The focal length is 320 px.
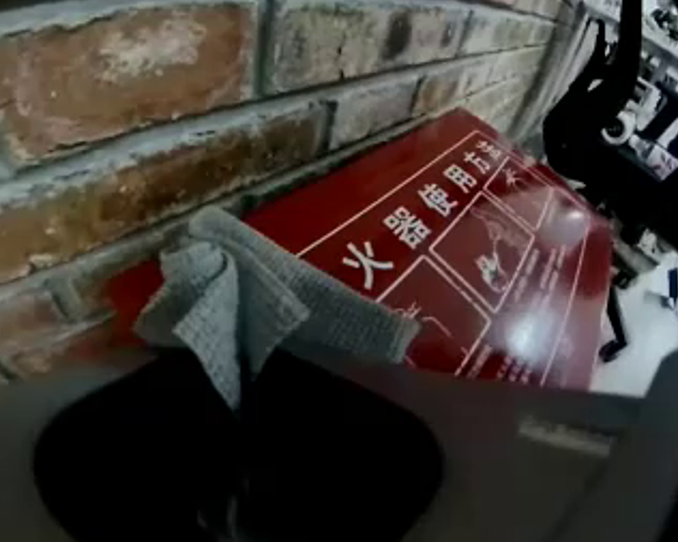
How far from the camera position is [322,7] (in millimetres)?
126

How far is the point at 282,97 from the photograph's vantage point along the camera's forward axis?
150 mm

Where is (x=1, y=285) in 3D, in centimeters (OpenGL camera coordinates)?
(-14.8, -1.9, -9.8)

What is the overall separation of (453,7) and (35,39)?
0.298 meters

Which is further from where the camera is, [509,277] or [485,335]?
[509,277]

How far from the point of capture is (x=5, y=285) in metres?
0.100

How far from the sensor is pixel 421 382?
76 millimetres

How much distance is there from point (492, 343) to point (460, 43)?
0.273 meters

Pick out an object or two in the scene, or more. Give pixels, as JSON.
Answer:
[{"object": "cloth", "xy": [241, 307]}]

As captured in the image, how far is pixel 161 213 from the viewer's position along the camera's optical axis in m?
0.145

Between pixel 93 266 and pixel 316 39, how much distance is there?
167mm

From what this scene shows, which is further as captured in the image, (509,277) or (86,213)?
(509,277)

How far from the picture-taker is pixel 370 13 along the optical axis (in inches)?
6.09

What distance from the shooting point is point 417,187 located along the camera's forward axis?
211 mm

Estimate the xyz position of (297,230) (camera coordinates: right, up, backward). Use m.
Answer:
(-0.020, 0.019, -0.159)

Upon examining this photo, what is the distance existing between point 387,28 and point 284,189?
0.415 ft

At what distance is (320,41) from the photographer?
14.2 cm

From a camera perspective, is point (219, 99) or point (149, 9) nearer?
point (149, 9)
